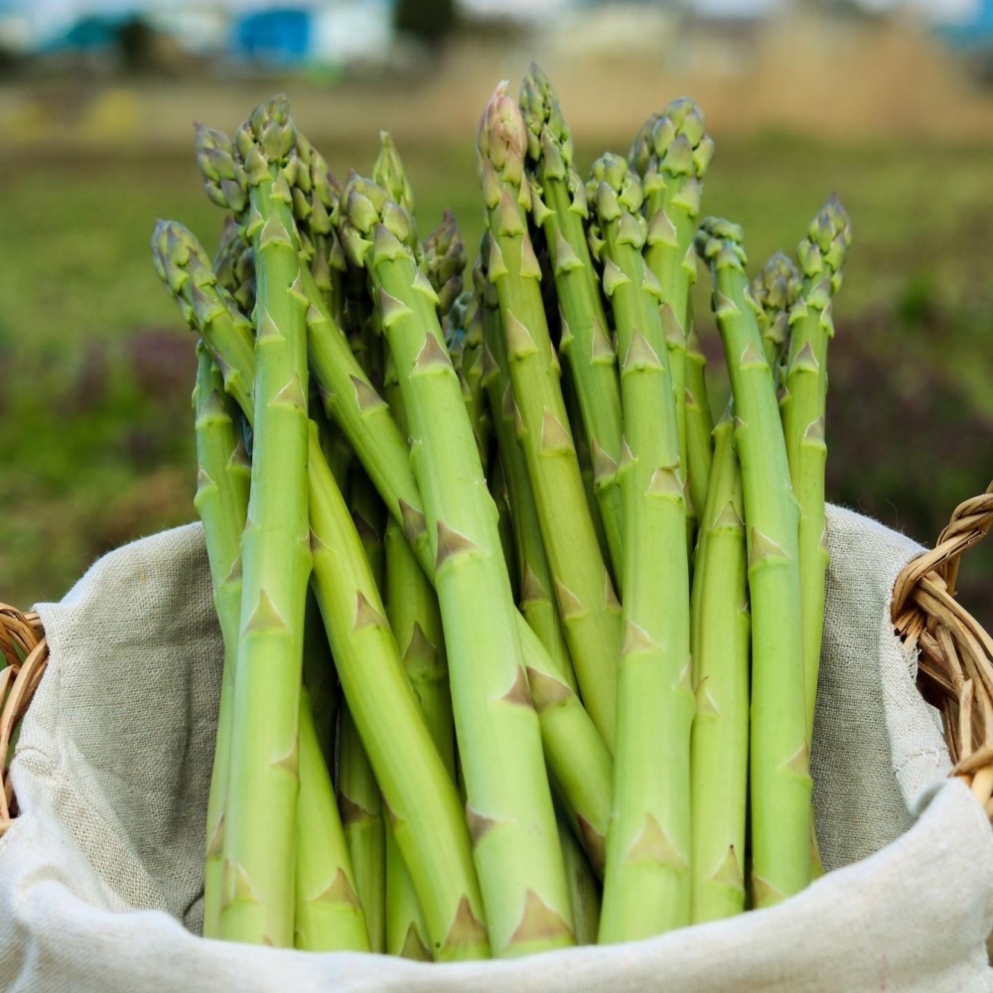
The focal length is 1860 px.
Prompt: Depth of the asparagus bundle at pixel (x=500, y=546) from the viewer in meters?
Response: It's about 0.473 metres away.

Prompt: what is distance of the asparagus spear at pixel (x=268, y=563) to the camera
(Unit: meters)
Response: Estimated at 0.463 metres.

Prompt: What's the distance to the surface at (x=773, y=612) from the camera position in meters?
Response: Looks like 0.479 metres.

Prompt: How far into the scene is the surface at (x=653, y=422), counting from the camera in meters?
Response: Around 0.492 metres.

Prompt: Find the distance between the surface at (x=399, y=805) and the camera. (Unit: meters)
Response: Depth: 0.452 metres.

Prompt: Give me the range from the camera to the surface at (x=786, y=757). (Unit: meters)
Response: I'd estimate 0.459 metres.

